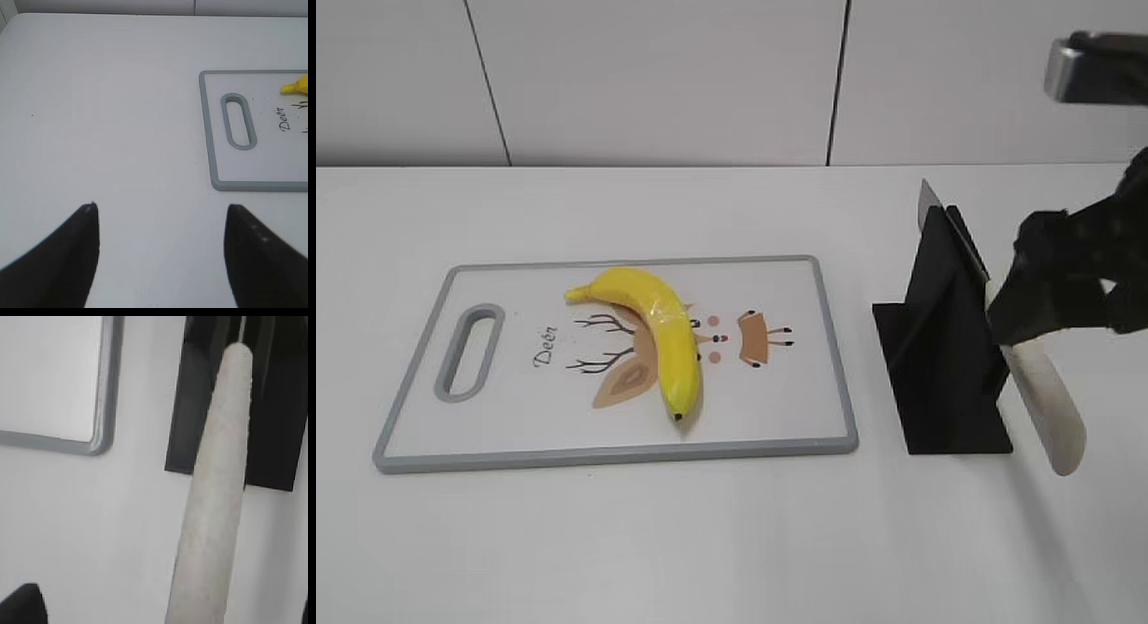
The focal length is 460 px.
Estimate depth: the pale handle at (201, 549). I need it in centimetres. 14.5 cm.
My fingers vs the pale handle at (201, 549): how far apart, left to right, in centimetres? Right by 0.9 cm.
